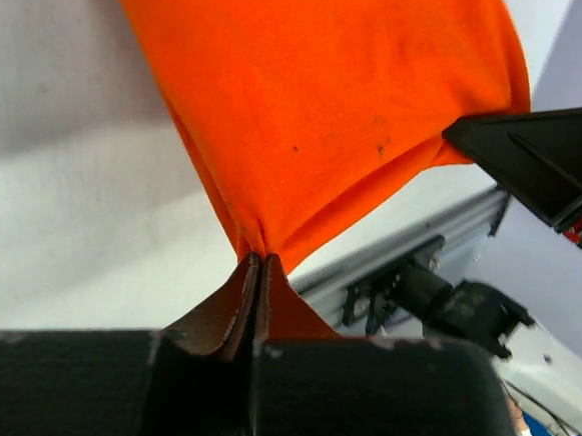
How far from the camera would you say the surface at (350, 328) is, in centimeters? A rough figure will do. Number only. -> 51
Which sits further from the lens, the surface at (320, 80) or the surface at (205, 82)? -> surface at (320, 80)
Taking depth into account, what's the distance between the surface at (39, 163) and the surface at (350, 328), in centimeters? A rough figure will do. Number only. -> 41
Let me know the depth of the surface at (566, 188). [centimeters] A rough figure will do. Number only. -> 21
